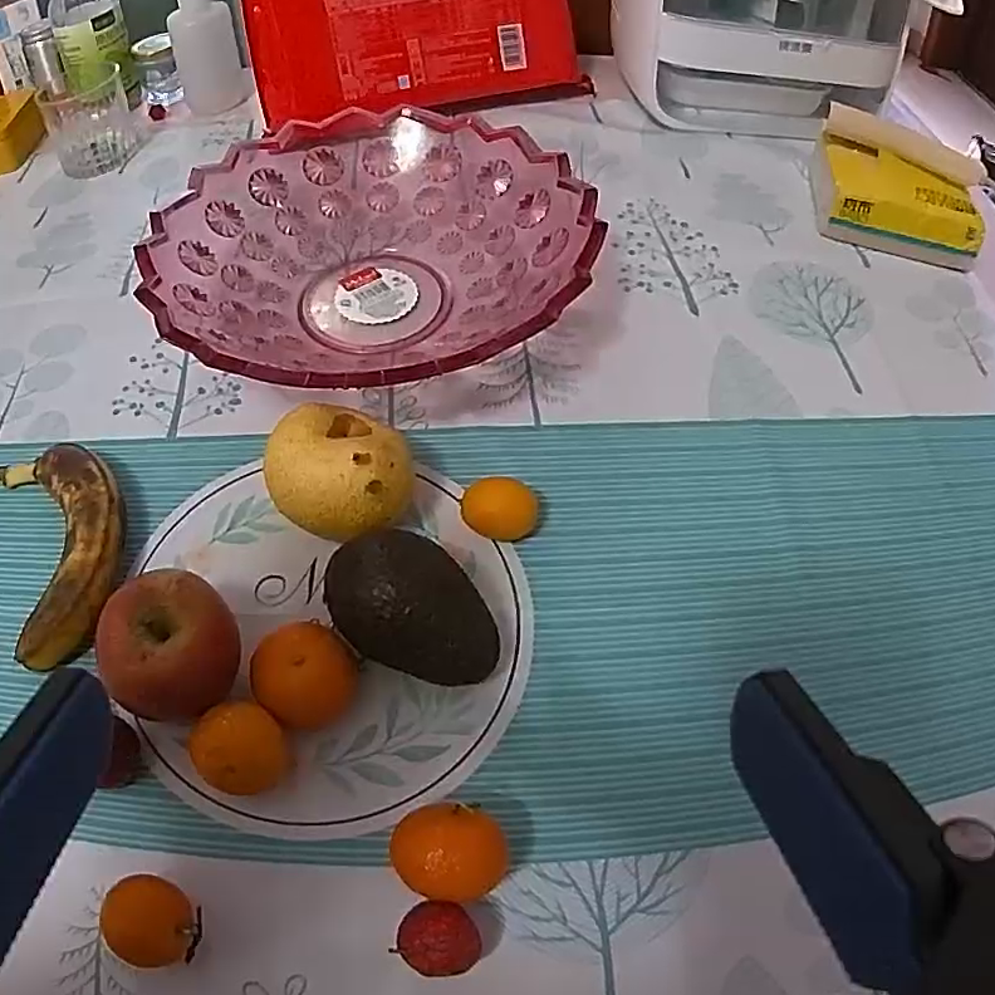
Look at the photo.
### From the camera's view, is the claim 'the red apple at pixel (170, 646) is not left of the dark avocado' mistaken?
Yes

### If the photo were rotated 180 degrees, would the dark avocado be to the left or right of the brown banana?
Left

### If a crop mistakenly cut the brown banana out of the photo, which half was kept, left or right?
Right

### If the camera pans right, does the red apple leave the frame later or earlier than whatever is at the centre right now?
Earlier

